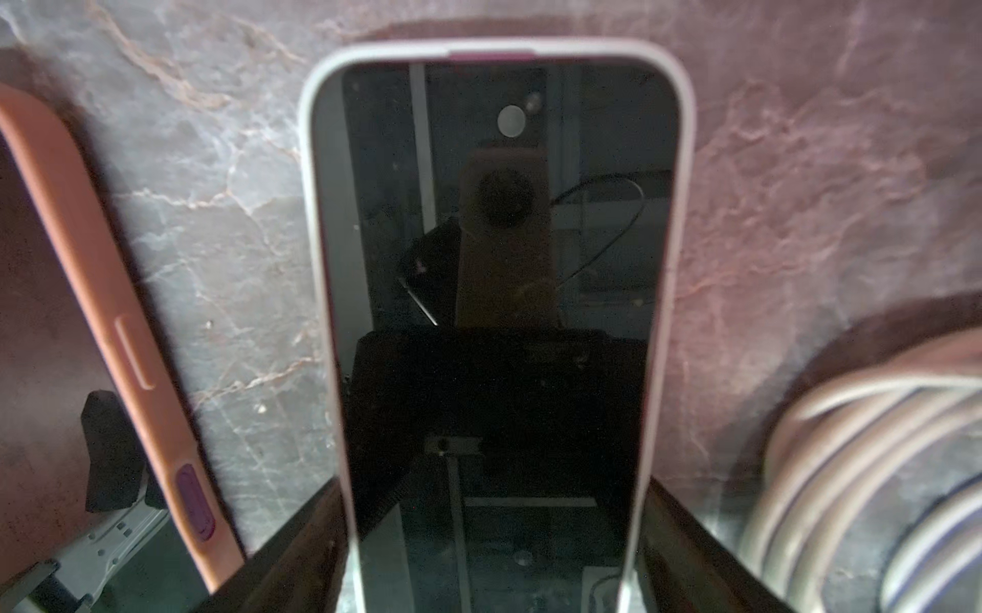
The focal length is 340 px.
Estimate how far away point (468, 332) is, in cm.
8.0
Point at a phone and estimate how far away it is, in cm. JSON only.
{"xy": [438, 143], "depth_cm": 7.1}
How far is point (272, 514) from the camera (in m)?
0.104
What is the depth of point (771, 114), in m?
0.073
